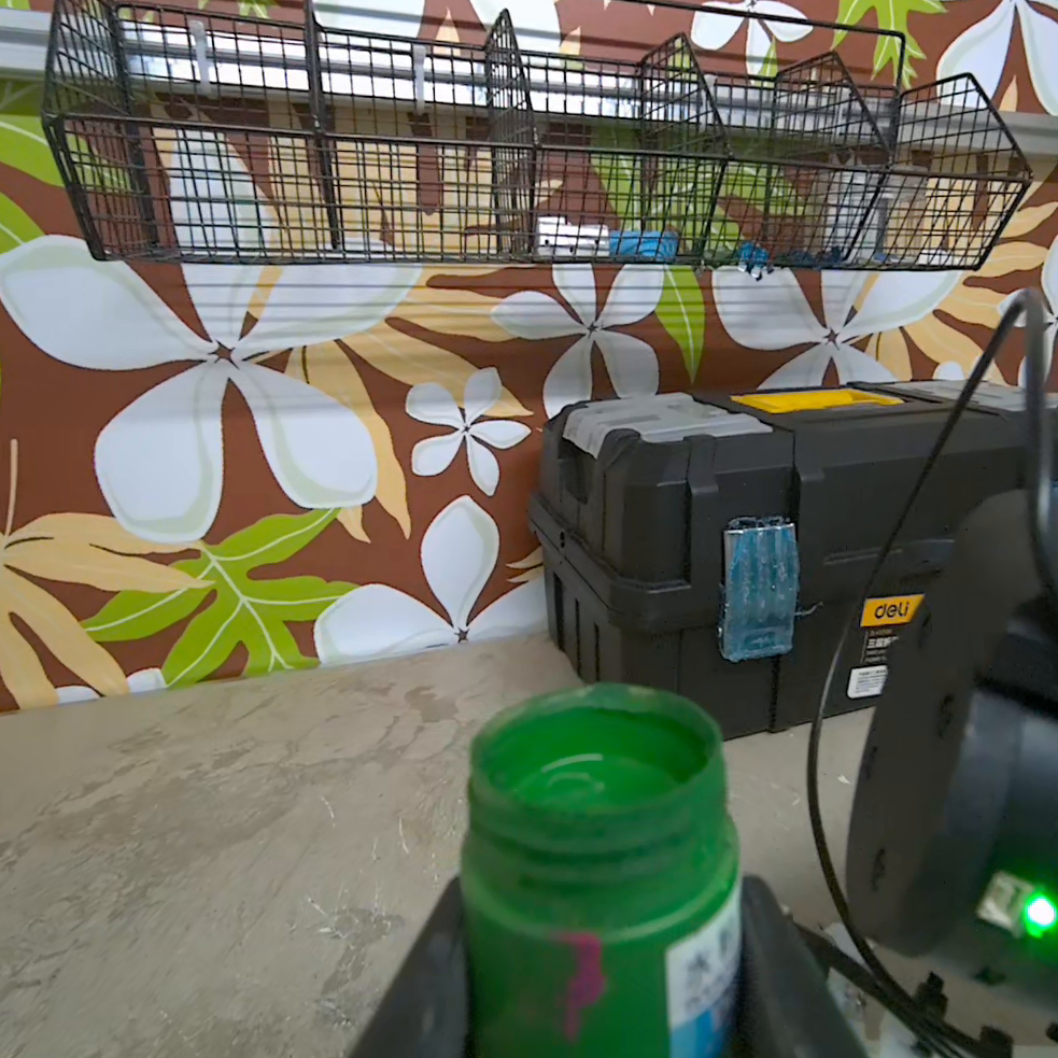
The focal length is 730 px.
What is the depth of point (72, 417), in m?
0.491
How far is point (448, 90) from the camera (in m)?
0.490
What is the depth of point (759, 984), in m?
0.077
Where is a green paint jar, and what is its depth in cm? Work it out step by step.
Position in the image: (603, 866)
Edges: (466, 914), (738, 890)
Size in the image = √((738 − 466)² + (914 − 890)²) = 273 px
Physical size ≈ 2.8 cm
Depth = focal length × physical size / size in the image = 730 × 2.8 / 273 = 7.5 cm
